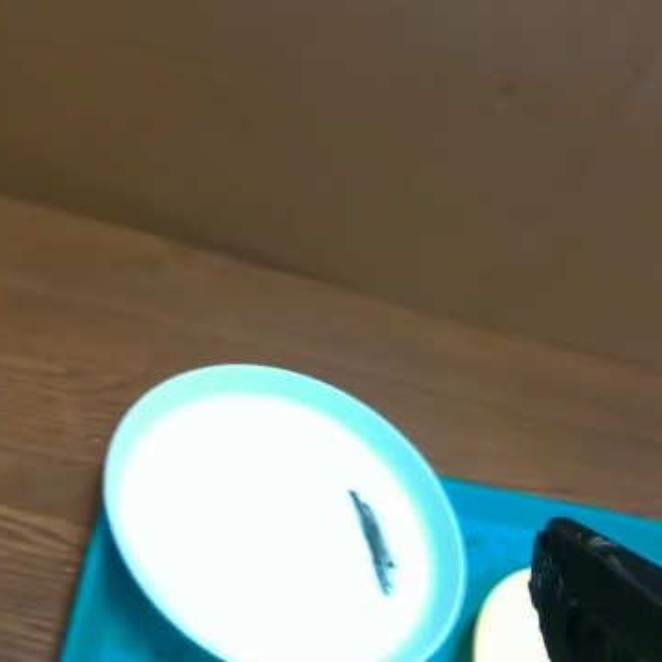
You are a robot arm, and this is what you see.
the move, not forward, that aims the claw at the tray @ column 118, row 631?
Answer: left: 5.2 cm, down: 14.7 cm
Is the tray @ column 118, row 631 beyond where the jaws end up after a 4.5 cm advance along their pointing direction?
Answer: yes
